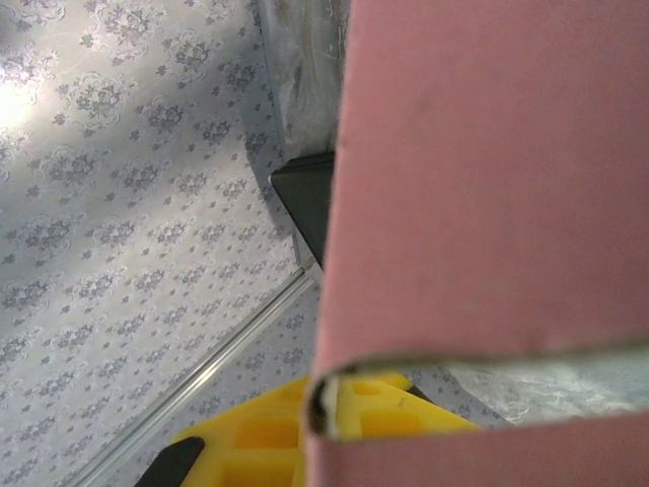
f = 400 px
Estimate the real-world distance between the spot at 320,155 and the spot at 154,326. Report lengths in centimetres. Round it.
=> About 42 cm.
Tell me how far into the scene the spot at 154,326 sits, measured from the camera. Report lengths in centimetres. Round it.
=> About 70 cm.
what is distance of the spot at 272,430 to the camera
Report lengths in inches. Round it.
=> About 3 in.
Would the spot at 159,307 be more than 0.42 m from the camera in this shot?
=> Yes.
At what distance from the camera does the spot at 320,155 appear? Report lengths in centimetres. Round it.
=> About 59 cm.
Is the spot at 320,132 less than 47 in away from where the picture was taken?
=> Yes.
